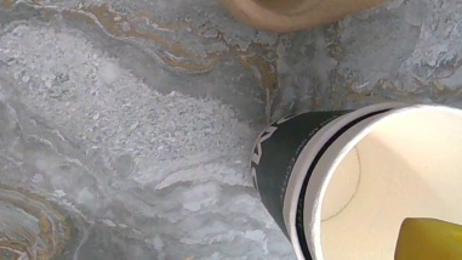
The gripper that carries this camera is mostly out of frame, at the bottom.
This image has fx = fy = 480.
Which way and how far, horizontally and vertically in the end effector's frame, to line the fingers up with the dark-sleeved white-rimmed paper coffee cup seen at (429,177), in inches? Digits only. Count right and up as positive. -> 4.4, -2.8
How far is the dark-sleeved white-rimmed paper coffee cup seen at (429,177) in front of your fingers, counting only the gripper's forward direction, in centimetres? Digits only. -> 11.1
